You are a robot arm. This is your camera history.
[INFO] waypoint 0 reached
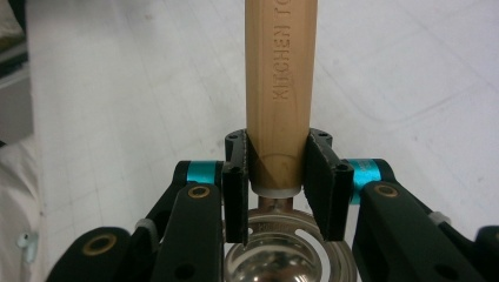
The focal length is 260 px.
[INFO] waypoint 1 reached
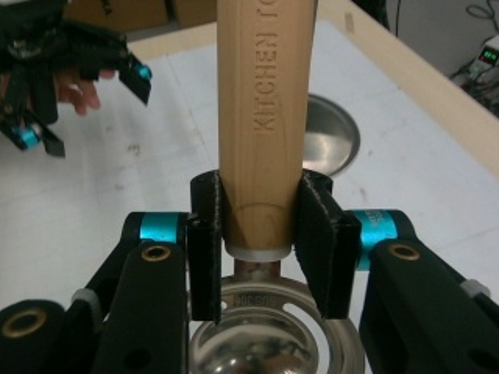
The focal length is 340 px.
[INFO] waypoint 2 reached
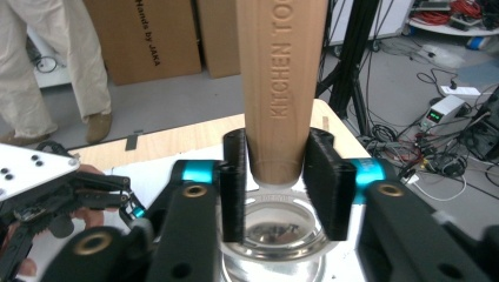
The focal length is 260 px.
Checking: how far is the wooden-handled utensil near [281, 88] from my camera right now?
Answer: Approximately 3.2 inches.
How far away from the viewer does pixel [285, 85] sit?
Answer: Approximately 3.2 inches.
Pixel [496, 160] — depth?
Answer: Approximately 48.4 inches.
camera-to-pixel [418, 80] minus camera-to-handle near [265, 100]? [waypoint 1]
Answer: Approximately 15.4 inches.
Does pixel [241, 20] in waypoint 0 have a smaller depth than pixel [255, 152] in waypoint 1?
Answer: No.
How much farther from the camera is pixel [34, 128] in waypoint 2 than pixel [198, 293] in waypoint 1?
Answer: 49.4 inches.
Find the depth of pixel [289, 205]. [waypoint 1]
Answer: Approximately 3.8 inches.
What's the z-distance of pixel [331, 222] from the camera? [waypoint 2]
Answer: Approximately 3.1 inches.
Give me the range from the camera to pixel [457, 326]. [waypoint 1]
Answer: Approximately 2.0 inches.
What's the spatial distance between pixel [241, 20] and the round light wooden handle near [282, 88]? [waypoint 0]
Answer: Approximately 8.3 inches.
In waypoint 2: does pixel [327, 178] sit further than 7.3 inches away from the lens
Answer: No.
